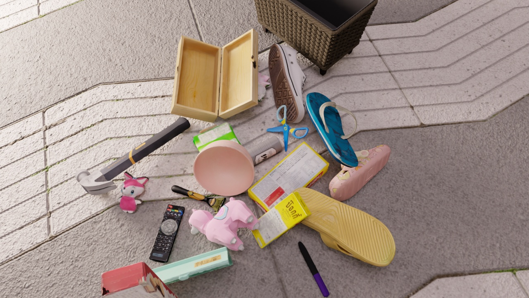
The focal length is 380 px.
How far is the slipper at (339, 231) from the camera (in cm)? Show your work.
Opposite edges: (294, 191), (392, 235)
Actual size across the view ≈ 24.5 cm
Apparent size = √((392 − 294)² + (235 − 191)²) = 107 px
Distance from the camera = focal length × actual size ÷ apparent size = 380 × 24.5 ÷ 107 = 87.0 cm
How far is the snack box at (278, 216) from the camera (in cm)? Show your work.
Opposite edges: (254, 237), (304, 201)
Actual size across the view ≈ 13.8 cm
Apparent size = √((304 − 254)² + (237 − 201)²) = 62 px
Distance from the camera = focal length × actual size ÷ apparent size = 380 × 13.8 ÷ 62 = 84.6 cm
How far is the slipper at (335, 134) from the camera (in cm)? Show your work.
Opposite edges: (314, 92), (356, 166)
Actual size across the view ≈ 21.3 cm
Apparent size = √((356 − 314)² + (166 − 92)²) = 85 px
Distance from the camera = focal length × actual size ÷ apparent size = 380 × 21.3 ÷ 85 = 95.2 cm
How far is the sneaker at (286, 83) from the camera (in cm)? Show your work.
Opposite edges: (281, 44), (296, 123)
Actual size across the view ≈ 22.8 cm
Apparent size = √((296 − 281)² + (123 − 44)²) = 80 px
Distance from the camera = focal length × actual size ÷ apparent size = 380 × 22.8 ÷ 80 = 108.3 cm
